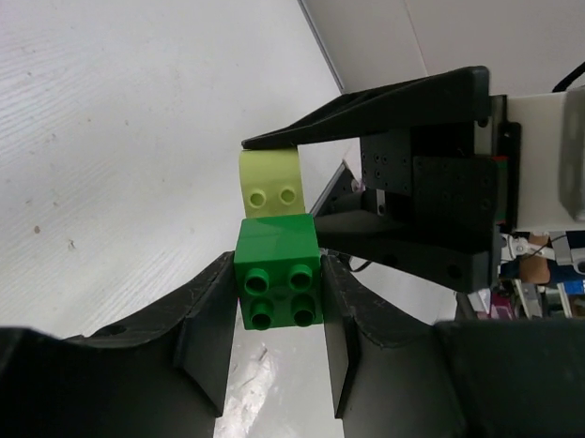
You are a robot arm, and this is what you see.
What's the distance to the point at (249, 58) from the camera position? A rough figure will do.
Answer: roughly 20 in
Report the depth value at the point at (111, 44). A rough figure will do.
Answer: roughly 14 in
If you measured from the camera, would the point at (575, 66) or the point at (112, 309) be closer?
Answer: the point at (112, 309)
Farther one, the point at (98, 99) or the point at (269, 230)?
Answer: the point at (98, 99)
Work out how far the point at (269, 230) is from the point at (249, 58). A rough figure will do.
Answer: roughly 17 in
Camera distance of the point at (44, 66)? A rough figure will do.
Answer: roughly 12 in
